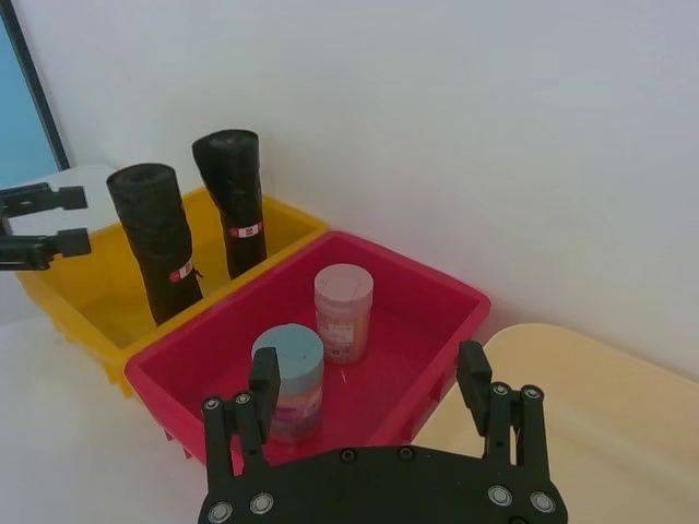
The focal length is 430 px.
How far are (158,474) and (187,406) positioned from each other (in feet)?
0.176

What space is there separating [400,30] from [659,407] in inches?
13.05

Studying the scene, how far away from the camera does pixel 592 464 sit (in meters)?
0.317

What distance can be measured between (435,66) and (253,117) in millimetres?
215

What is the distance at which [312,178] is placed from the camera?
44.2 cm

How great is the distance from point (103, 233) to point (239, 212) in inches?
5.65

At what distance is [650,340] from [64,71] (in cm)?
81.1

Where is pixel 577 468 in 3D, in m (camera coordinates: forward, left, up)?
(0.315, -0.167, -0.153)

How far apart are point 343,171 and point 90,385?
290mm

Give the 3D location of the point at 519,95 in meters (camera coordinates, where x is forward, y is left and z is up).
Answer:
(0.287, -0.113, 0.113)

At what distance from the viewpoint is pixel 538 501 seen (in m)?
0.097

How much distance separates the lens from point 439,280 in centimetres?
38.3

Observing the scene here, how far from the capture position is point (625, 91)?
25.0 cm

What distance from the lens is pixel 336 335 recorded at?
1.178 ft

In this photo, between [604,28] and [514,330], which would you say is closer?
[604,28]

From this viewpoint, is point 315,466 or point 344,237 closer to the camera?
point 315,466

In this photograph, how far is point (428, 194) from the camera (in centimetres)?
36.9

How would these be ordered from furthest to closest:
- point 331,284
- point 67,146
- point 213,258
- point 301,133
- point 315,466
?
1. point 67,146
2. point 213,258
3. point 301,133
4. point 331,284
5. point 315,466

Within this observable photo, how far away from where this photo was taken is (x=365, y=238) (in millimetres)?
436

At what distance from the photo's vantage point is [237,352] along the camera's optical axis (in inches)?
14.77

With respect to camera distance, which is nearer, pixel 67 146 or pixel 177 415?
pixel 177 415

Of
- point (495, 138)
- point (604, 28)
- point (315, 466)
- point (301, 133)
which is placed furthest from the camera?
point (301, 133)

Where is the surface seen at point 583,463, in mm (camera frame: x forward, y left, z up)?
(318, -174, -150)
